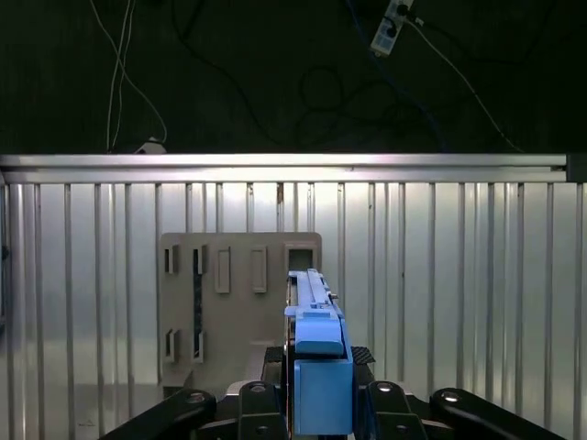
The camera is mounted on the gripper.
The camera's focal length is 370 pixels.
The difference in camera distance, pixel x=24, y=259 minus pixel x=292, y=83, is -824 mm.
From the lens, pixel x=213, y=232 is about 474 mm away.
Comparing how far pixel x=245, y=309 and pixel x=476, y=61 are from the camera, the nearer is pixel x=245, y=309.
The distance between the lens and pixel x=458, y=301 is 479 mm.
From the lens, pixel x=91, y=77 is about 1295 mm away.
